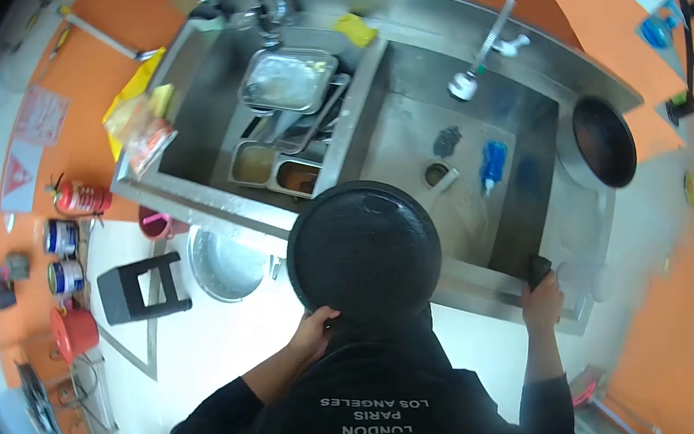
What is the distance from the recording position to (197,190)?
65.4cm

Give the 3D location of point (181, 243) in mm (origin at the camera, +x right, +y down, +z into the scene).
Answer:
(-1002, 140, 1471)

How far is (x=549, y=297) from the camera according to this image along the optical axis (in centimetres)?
44.7

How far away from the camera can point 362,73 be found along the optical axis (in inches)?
24.33

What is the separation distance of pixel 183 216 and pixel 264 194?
299mm

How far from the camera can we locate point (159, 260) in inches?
58.73

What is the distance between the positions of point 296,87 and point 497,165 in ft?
2.284

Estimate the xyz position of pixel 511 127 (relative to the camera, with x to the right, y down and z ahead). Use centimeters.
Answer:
(54.7, -31.5, 80.1)

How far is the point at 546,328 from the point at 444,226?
1.724 ft

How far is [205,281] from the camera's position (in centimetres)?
124.0

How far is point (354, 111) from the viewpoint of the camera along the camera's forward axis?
618 millimetres

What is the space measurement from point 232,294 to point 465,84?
4.287 ft

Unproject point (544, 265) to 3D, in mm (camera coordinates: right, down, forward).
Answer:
(418, 97, 483)

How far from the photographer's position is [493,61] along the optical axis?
592 millimetres

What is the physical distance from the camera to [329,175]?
0.615m

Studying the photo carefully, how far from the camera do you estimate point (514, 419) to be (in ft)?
1.134

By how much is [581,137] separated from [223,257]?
5.070ft
